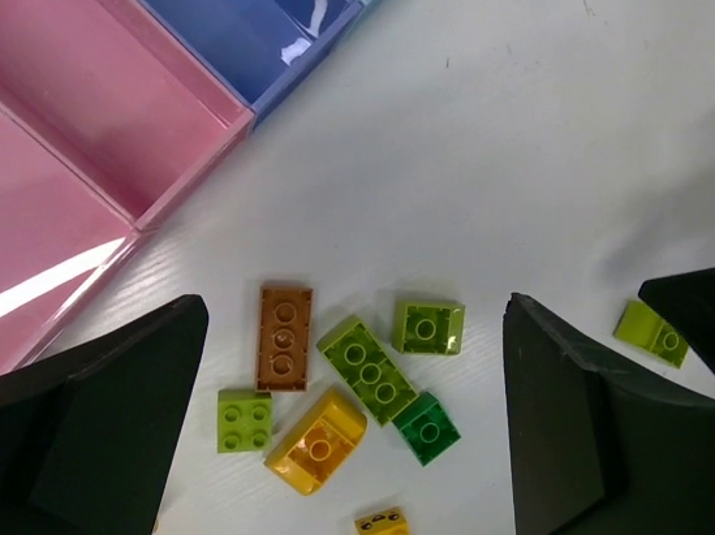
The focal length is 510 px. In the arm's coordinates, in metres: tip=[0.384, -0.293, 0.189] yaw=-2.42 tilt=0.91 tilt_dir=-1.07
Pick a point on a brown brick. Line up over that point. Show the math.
Brown brick: pixel (285, 306)
Where the gripper would land: (272, 278)
Gap right in the image: about 0.007 m
Gap up in the image: about -0.017 m
Image right, in the arm's axes = (cos(yaw), sin(yaw)) = (cos(-2.42), sin(-2.42)) = (-0.751, -0.661)
Image up, in the arm's axes = (-sin(yaw), cos(yaw)) = (0.661, -0.751)
Move = gap right * image right + gap up * image up = 0.007 * (-0.751, -0.661) + (-0.017) * (0.661, -0.751) = (-0.016, 0.008) m
New position = tip + move = (0.384, -0.293) + (-0.016, 0.008) = (0.368, -0.285) m
Length of the move = sqrt((-0.016)^2 + 0.008^2) = 0.018 m
Lined up already (within 0.02 m)? 0.018 < 0.02, so yes
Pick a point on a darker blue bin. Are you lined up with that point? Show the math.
Darker blue bin: pixel (252, 4)
Where the gripper would land: (272, 278)
Gap right in the image: about -0.014 m
Gap up in the image: about 0.163 m
Image right, in the arm's axes = (cos(yaw), sin(yaw)) = (cos(-2.42), sin(-2.42)) = (-0.751, -0.661)
Image up, in the arm's axes = (-sin(yaw), cos(yaw)) = (0.661, -0.751)
Move = gap right * image right + gap up * image up = -0.014 * (-0.751, -0.661) + 0.163 * (0.661, -0.751) = (0.118, -0.113) m
New position = tip + move = (0.384, -0.293) + (0.118, -0.113) = (0.502, -0.406) m
Length of the move = sqrt(0.118^2 + (-0.113)^2) = 0.163 m
Lined up (within 0.02 m)? 0.163 >= 0.02, so no
